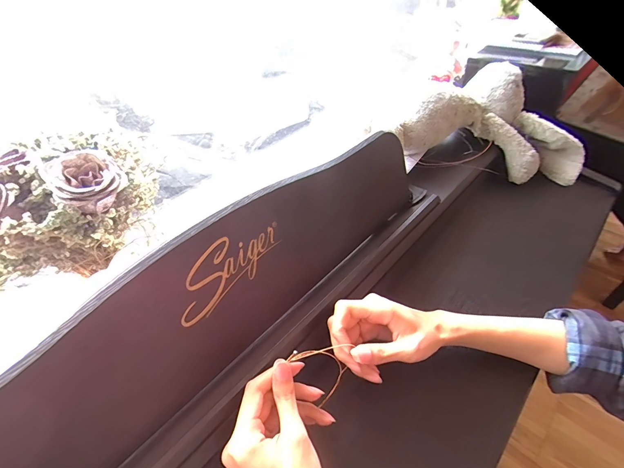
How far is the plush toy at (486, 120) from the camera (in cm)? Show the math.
Endpoints: (397, 122), (584, 161)
Actual span ≈ 35.3 cm
Apparent span = √((584 − 397)² + (161 − 122)²) = 191 px
Focal length ≈ 310 px
Depth = focal length × actual span ÷ apparent span = 310 × 35.3 ÷ 191 = 57.3 cm
